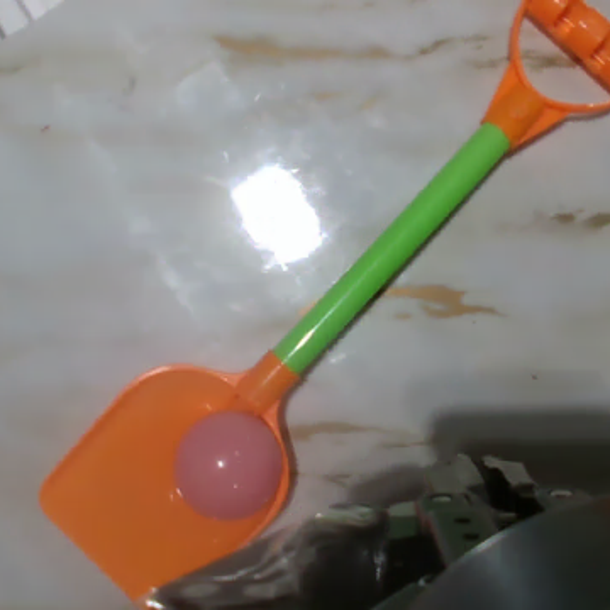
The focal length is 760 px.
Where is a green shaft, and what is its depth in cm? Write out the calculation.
Pixel: (473, 161)
Edges: (285, 364), (501, 133)
Size in the image = √((501 - 285)² + (364 - 133)²) = 316 px
Real size ≈ 16.5 cm
Distance from the camera = focal length · real size / size in the image = 760 · 16.5 / 316 = 39.7 cm
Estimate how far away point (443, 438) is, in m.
0.42
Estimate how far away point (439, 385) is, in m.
0.42
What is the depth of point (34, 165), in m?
0.42
